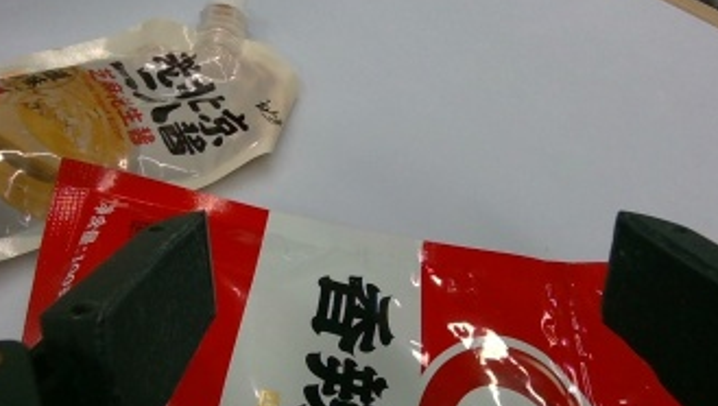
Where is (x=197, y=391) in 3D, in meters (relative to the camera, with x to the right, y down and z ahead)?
(-0.041, 0.048, 0.120)

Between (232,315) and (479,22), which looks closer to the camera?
(232,315)

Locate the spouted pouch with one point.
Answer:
[92, 127]

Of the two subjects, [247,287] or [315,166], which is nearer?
[247,287]

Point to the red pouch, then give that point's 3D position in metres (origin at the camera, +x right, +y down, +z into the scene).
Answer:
[365, 376], at (0.002, 0.052, 0.141)

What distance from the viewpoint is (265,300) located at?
0.142 meters

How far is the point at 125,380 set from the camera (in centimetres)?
6.3

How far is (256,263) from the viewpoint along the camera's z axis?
0.149 meters

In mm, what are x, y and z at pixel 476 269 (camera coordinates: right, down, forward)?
(43, 24, 173)

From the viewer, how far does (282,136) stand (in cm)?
20.0

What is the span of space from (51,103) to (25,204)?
40mm

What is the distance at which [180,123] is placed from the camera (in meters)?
0.184

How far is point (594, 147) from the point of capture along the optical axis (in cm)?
22.9

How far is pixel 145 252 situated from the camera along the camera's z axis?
0.075m

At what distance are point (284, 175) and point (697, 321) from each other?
0.474 feet

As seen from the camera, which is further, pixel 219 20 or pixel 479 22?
pixel 479 22

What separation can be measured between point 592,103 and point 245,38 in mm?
182

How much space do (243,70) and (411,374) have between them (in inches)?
5.73

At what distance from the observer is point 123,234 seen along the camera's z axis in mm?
141
